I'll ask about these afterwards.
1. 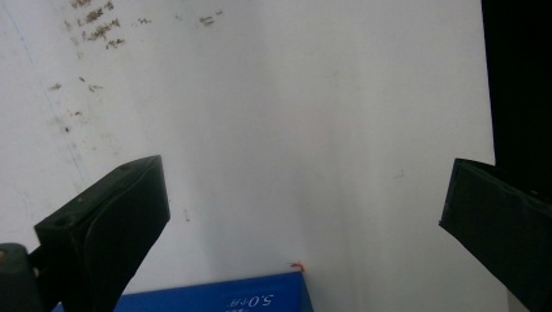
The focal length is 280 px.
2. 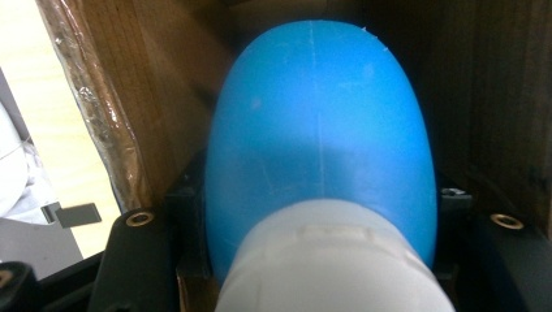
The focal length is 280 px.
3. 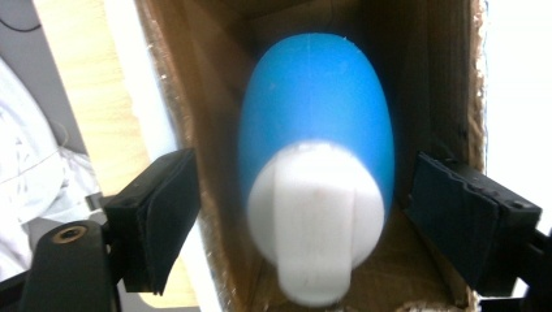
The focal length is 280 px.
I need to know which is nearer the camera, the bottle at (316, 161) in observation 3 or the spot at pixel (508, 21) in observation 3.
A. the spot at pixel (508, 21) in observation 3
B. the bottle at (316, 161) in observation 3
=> B
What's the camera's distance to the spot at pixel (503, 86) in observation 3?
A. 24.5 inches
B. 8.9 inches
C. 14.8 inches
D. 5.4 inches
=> B
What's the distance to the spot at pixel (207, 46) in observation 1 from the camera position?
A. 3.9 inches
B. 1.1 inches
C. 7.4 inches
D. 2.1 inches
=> C
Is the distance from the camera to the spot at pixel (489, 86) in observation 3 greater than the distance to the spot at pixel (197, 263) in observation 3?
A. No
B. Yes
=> A
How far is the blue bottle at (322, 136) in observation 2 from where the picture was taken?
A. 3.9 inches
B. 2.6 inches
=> B
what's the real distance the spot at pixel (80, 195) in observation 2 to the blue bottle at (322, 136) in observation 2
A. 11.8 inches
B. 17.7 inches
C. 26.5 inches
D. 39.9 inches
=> A
